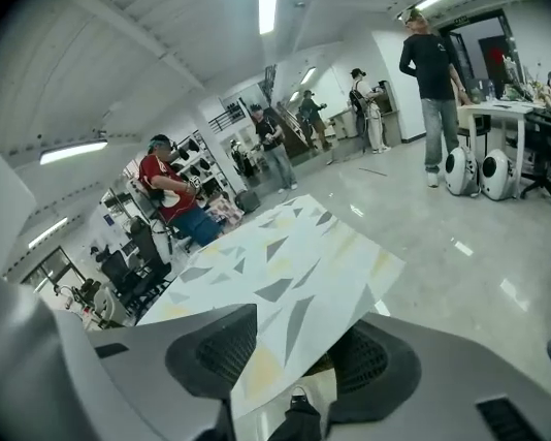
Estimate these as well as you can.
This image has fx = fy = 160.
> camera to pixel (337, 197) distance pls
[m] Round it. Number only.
2.0
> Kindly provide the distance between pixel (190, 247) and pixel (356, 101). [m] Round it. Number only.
4.5
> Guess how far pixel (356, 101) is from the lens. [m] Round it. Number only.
2.3
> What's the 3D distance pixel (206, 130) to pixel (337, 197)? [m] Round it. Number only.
3.2
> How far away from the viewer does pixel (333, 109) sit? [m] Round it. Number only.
4.2
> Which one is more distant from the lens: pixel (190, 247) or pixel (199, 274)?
pixel (190, 247)
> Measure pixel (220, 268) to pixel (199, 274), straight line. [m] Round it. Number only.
0.1
